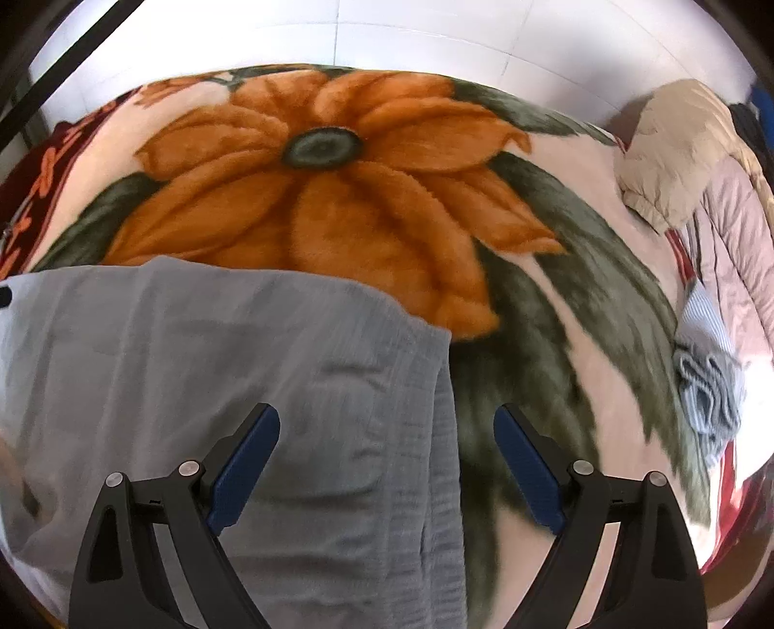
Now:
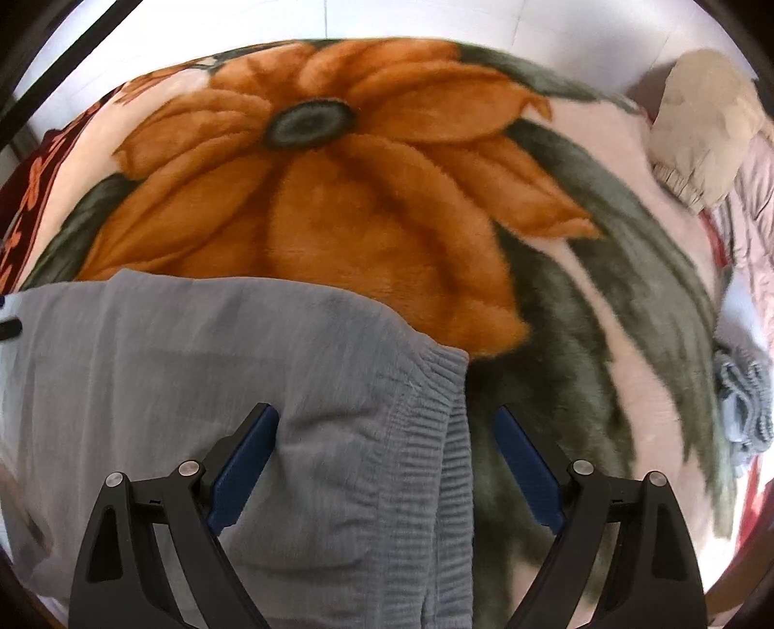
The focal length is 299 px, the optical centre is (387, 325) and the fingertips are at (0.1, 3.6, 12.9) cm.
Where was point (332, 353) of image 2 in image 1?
[351, 325]
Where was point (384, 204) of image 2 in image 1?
[386, 221]
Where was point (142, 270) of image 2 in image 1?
[179, 258]
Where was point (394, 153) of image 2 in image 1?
[394, 179]
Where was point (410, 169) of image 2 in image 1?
[407, 193]
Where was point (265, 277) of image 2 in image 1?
[292, 270]
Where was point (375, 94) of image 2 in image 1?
[380, 126]
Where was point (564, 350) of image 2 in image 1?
[529, 337]
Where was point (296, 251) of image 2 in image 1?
[315, 253]
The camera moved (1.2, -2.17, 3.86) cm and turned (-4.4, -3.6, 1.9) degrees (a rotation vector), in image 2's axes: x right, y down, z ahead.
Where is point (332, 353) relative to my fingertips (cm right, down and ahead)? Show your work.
Match in image 1: (351, 325)
Lens distortion: small
With the camera's turn undone = (351, 325) rotated by (4.4, 3.6, -1.9) degrees = (370, 303)
Shift in y = 303 - 353 = -50 px
Pixels from centre = 303 - 325 = -22 px
Depth = (focal length * move down - pixels from centre * move ahead) / shift = (299 * (-2.17) - (-22) * 3.86) / (-50) = (-648.83 - (-84.92)) / (-50) = -563.91 / (-50) = 11.3 cm
Right of the camera = (x - centre x) * depth / focal length = (332 - 387) * 11.3 / 299 = -2.1 cm
Down from the camera = (y - centre y) * depth / focal length = (353 - 325) * 11.3 / 299 = 1.1 cm
Offset = (right, down, depth) - fingertips = (-2.1, 1.1, 11.3) - (0.1, 3.6, 12.9) = (-2.2, -2.5, -1.6) cm
Between the fingers? no
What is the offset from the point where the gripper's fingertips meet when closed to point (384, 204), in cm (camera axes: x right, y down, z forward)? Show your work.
Match in image 1: (386, 221)
Lens distortion: small
With the camera's turn undone = (386, 221) rotated by (4.4, 3.6, -1.9) degrees = (401, 194)
Shift in x = 401 - 384 = 17 px
Pixels from centre = 401 - 387 = 14 px
Depth = (focal length * move right - pixels from centre * move ahead) / shift = (299 * 1.2 - 14 * 3.86) / 17 = (358.8 - 54.04) / 17 = 304.76 / 17 = 17.9 cm
Right of the camera: about -0.2 cm
Down from the camera: about -7.7 cm
Offset = (right, down, depth) - fingertips = (-0.2, -7.7, 17.9) - (0.1, 3.6, 12.9) = (-0.3, -11.3, 5.0) cm
Between the fingers? no
